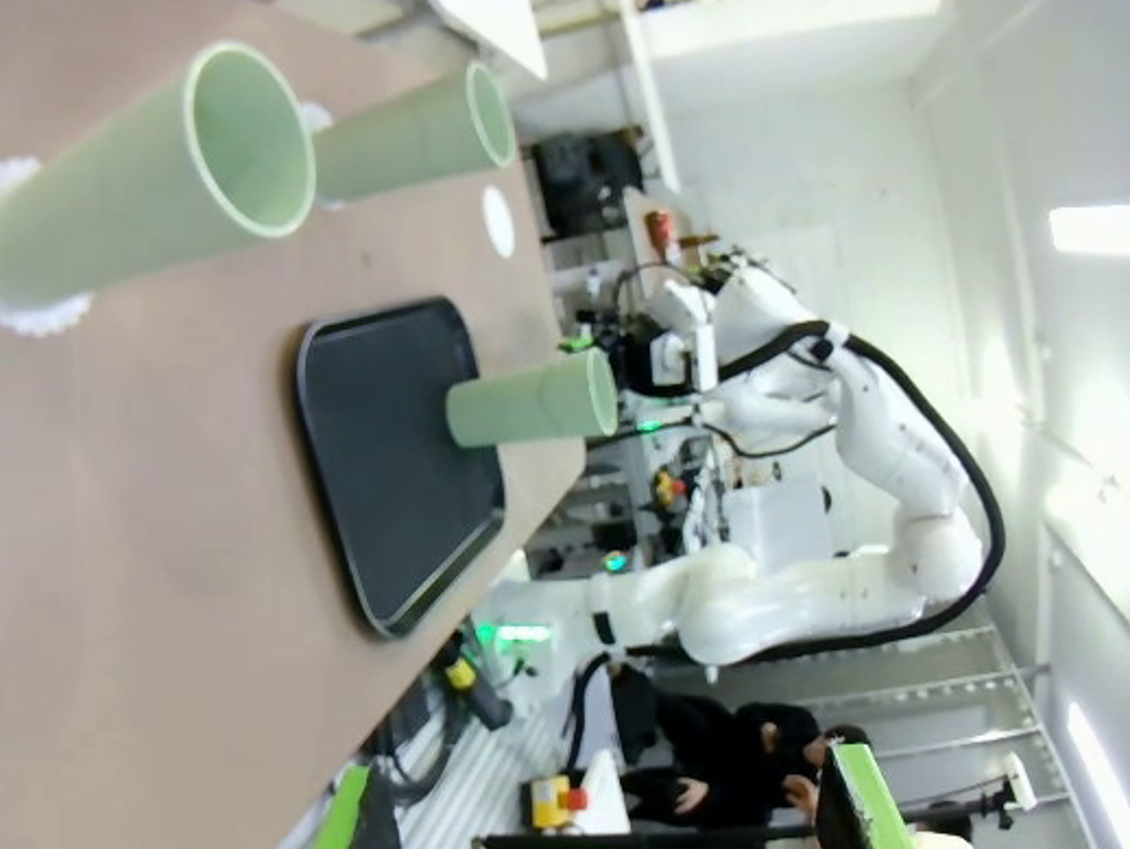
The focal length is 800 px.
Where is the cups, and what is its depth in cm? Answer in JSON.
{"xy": [138, 193], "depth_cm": 26.4}
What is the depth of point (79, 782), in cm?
33.2
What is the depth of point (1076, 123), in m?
2.59
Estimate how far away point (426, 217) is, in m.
0.82
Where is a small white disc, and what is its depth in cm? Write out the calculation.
Position in the image: (496, 217)
Endpoints: (487, 186), (511, 257)
Apparent span = sqrt((511 - 487)^2 + (257 - 186)^2) = 75 px
Actual span ≈ 10.3 cm
Depth = focal length * actual span / apparent span = 800 * 10.3 / 75 = 109.9 cm
